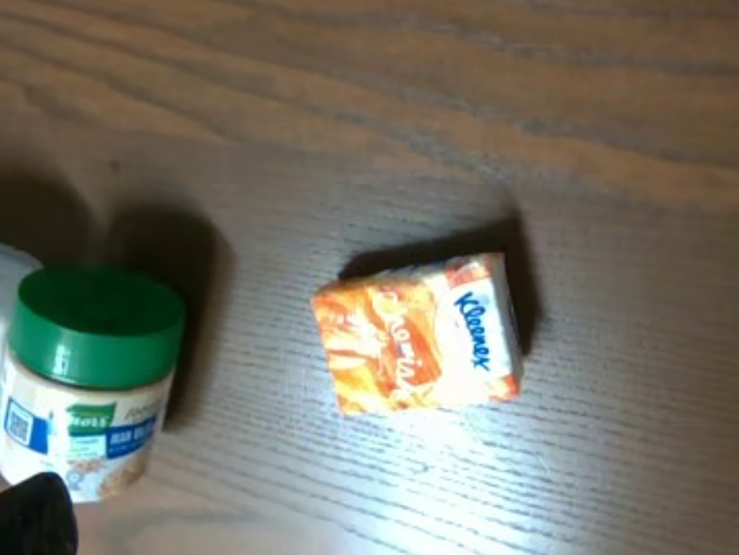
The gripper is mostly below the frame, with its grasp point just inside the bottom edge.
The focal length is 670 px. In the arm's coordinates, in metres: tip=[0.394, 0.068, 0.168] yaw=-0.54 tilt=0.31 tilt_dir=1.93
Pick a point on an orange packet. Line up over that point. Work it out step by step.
Orange packet: pixel (417, 324)
Going straight down, the gripper lands at: (518, 275)
Offset right in the picture ≈ -0.033 m
Offset up in the picture ≈ -0.014 m
Picture right, in the arm's axes = (cos(yaw), sin(yaw)) = (cos(-0.54), sin(-0.54)) = (0.858, -0.514)
Picture up, in the arm's axes = (-sin(yaw), cos(yaw)) = (0.514, 0.858)
Move = offset right × picture right + offset up × picture up = -0.033 × (0.858, -0.514) + (-0.014) × (0.514, 0.858) = (-0.036, 0.005) m
Target = tip + move = (0.394, 0.068) + (-0.036, 0.005) = (0.358, 0.073) m
Length of the move = √((-0.036)² + 0.005²) = 0.036 m
Already lined up (within 0.02 m)? 0.036 ≥ 0.02, so no
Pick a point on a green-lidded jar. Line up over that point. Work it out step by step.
Green-lidded jar: pixel (100, 319)
Going straight down, the gripper lands at: (518, 275)
Offset right in the picture ≈ -0.155 m
Offset up in the picture ≈ -0.017 m
Picture right, in the arm's axes = (cos(yaw), sin(yaw)) = (cos(-0.54), sin(-0.54)) = (0.858, -0.514)
Picture up, in the arm's axes = (-sin(yaw), cos(yaw)) = (0.514, 0.858)
Move = offset right × picture right + offset up × picture up = -0.155 × (0.858, -0.514) + (-0.017) × (0.514, 0.858) = (-0.142, 0.065) m
Target = tip + move = (0.394, 0.068) + (-0.142, 0.065) = (0.252, 0.133) m
Length of the move = √((-0.142)² + 0.065²) = 0.156 m
Already lined up (within 0.02 m)? 0.156 ≥ 0.02, so no
